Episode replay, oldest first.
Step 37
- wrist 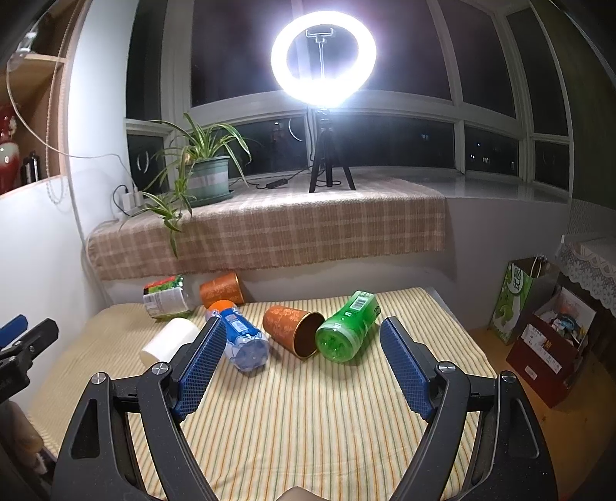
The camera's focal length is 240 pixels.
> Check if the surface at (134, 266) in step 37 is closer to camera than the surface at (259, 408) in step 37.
No
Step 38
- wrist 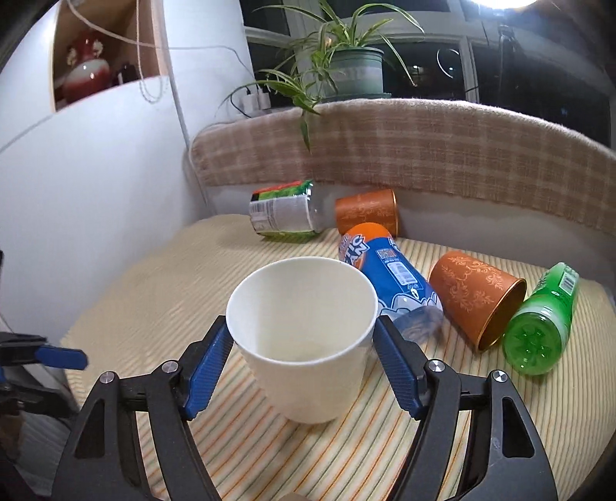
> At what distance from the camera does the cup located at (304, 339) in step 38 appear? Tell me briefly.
About 158 millimetres.
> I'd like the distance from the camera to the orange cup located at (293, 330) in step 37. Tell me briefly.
The camera is 310 millimetres from the orange cup located at (293, 330) in step 37.
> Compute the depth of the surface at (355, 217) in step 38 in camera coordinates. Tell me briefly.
Around 306 millimetres.
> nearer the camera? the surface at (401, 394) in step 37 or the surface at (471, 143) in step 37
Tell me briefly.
Closer: the surface at (401, 394) in step 37
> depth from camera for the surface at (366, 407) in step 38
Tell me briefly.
Around 146 millimetres.
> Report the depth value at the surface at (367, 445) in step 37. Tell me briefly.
I'd estimate 192 millimetres.
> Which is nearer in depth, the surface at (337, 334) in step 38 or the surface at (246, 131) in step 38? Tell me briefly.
The surface at (337, 334) in step 38 is closest.
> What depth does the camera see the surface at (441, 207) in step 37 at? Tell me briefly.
I'd estimate 440 millimetres.
